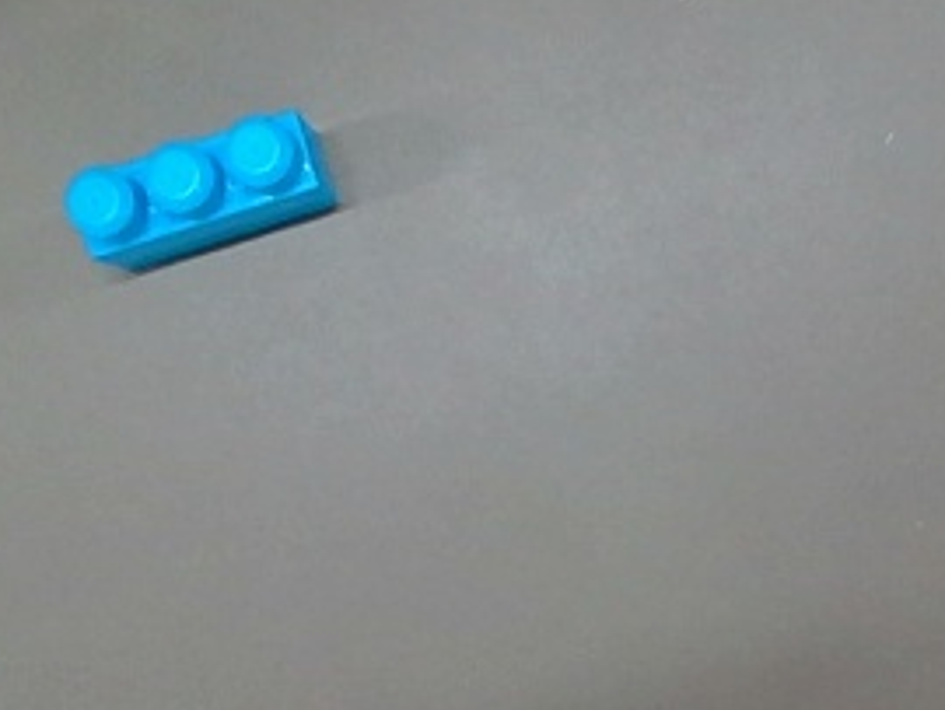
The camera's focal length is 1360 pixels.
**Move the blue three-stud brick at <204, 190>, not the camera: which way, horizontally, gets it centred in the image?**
right

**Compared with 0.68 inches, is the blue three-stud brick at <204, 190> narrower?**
no

